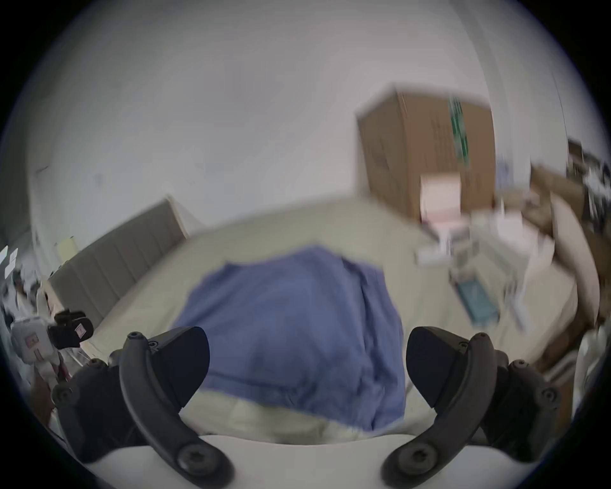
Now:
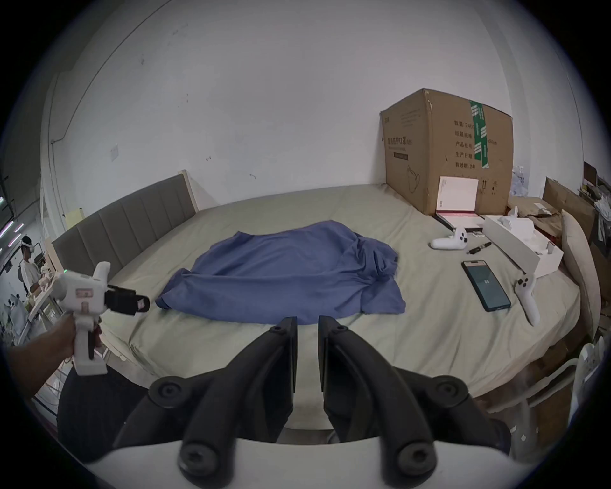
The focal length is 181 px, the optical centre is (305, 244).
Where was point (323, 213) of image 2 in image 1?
[308, 232]
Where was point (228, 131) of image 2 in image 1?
[208, 154]
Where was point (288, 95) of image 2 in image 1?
[263, 111]
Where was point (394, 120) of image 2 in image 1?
[370, 124]
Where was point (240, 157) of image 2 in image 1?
[222, 178]
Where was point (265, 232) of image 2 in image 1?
[252, 258]
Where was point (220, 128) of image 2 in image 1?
[199, 151]
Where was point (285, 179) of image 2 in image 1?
[269, 197]
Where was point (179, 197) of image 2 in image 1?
[167, 224]
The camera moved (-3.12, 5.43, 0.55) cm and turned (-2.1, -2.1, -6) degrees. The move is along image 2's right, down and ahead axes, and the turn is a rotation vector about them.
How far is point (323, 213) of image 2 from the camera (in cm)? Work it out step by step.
In image 1: (308, 232)
Lens distortion: small
With the camera's turn undone = (308, 232) rotated by (2.1, 2.1, 6) degrees = (316, 226)
Disparity in y = 226 − 213 = 13 px
Pixels from centre = 226 − 244 = -18 px
Depth = (focal length × move down − pixels from centre × move ahead) ÷ disparity = (181 × 5.43 − (-18) × 0.55) ÷ 13 = (982.83 − (-9.9)) ÷ 13 = 992.73 ÷ 13 = 76.4 cm
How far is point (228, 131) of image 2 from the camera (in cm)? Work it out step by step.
In image 1: (208, 154)
Lens distortion: too large to triangulate
Depth ≈ 104.8 cm
